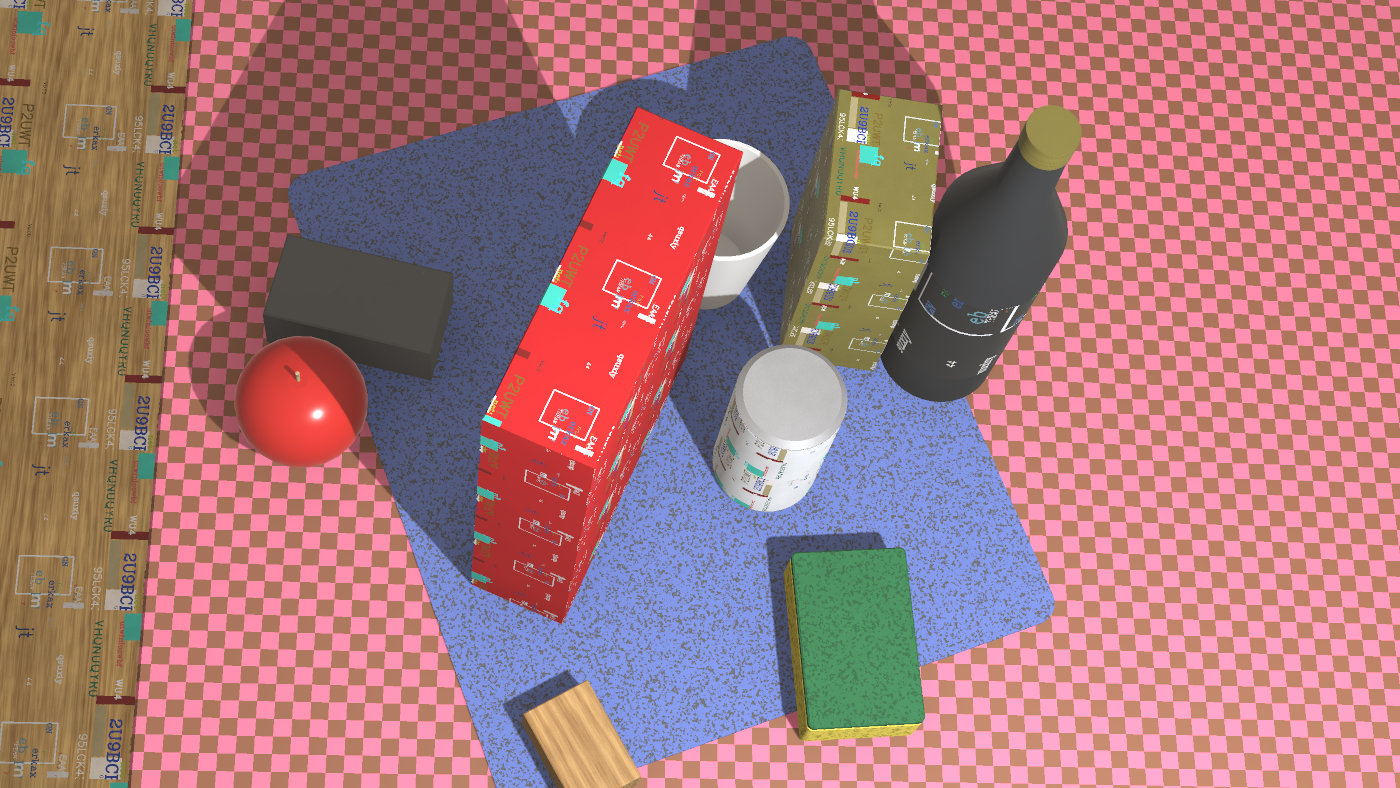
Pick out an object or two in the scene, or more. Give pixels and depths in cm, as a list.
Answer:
- block (580,742): 134.5 cm
- sponge (853,644): 137.3 cm

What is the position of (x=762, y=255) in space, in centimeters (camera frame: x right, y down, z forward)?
(3.8, -8.4, 140.5)

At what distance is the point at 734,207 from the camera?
1.47 metres

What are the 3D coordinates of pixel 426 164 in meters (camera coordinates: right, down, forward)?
(-0.178, -0.149, 1.498)

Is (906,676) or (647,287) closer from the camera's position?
(647,287)

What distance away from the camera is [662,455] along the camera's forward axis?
1.44 m

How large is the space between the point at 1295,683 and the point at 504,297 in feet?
1.82

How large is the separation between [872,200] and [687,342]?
0.546 ft

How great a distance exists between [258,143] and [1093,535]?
1.944ft

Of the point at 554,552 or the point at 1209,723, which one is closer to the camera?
the point at 554,552

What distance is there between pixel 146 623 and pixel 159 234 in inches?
44.03

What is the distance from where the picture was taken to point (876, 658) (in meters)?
1.37

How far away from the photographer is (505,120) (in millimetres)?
1516

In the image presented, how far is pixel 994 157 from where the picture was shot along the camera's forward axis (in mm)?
1549

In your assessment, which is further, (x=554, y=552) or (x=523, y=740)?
(x=523, y=740)

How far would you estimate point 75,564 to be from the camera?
7.488ft

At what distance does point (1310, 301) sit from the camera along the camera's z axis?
153.6 cm

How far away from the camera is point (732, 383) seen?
146.6 cm
